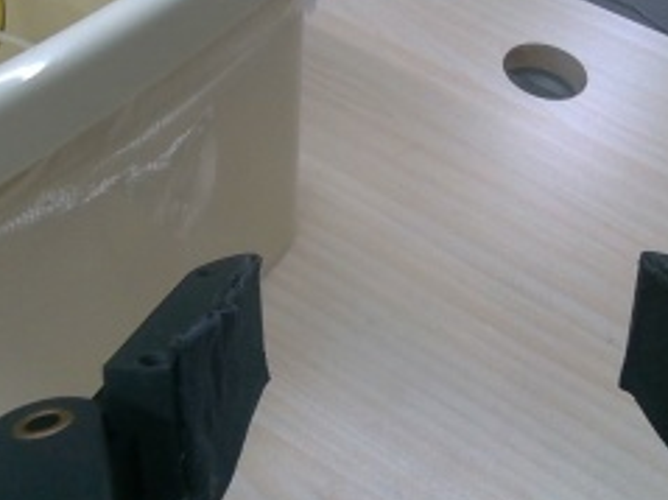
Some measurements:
Prompt: How far into the scene is the point at column 188, row 498, counting from the camera?
[A] 7.1 cm [B] 3.5 cm [C] 14.5 cm
Response: [A]

Prompt: Need the closer of the point at column 647, row 247 and the point at column 401, row 386 to the camera.
[A] the point at column 647, row 247 [B] the point at column 401, row 386
Response: [B]

Prompt: What's the as-the-crow-flies distance from the point at column 429, row 308 to the point at column 647, row 247?
[A] 11.1 cm [B] 6.1 cm
Response: [A]

Prompt: So how far away from us is the point at column 429, row 308 in this picture?
[A] 38.1 cm [B] 25.4 cm [C] 85.9 cm [D] 57.2 cm
Response: [B]

Prompt: The point at column 93, row 104 closer than the point at column 638, row 76?
[A] No [B] Yes
Response: [B]

Prompt: What's the depth of the point at column 202, row 484 in this frame?
[A] 25.2 cm [B] 46.5 cm [C] 7.4 cm [D] 13.6 cm
Response: [C]

